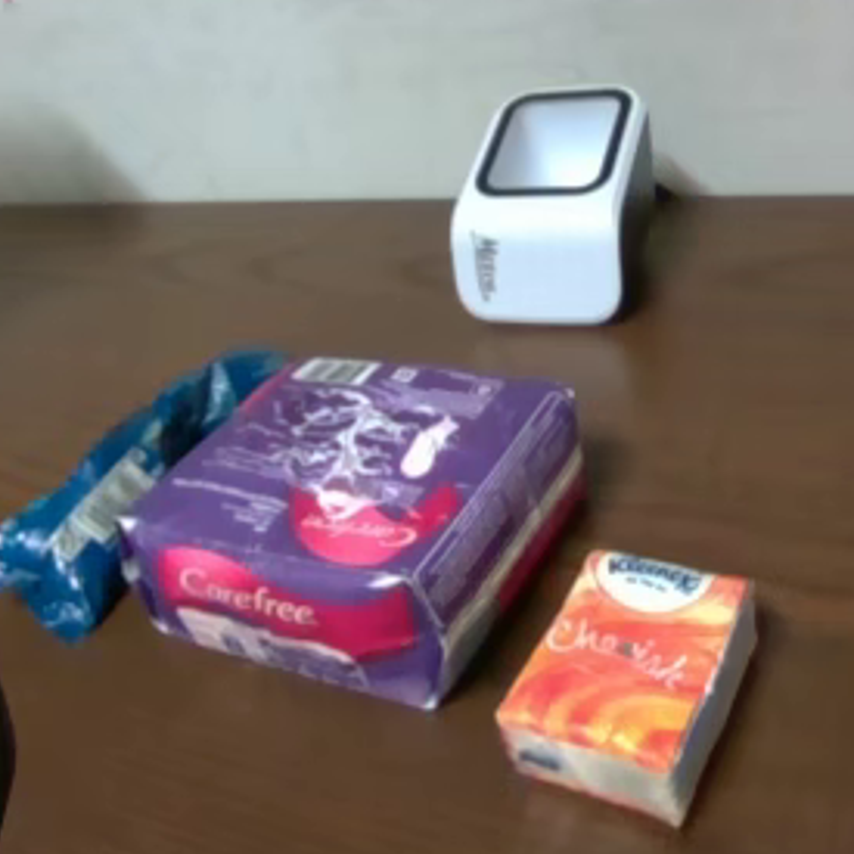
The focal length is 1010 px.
**If the blue packet at x=48, y=554 started tipping sideways toward the barcode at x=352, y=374, which side of the blue packet at x=48, y=554, left or right as the camera sees it, would need a brace?**
right

**If the box drawn around the blue packet at x=48, y=554 is expanded until it covers the barcode too, which vertical edge of the box stays where it was, the left or right one?**
left

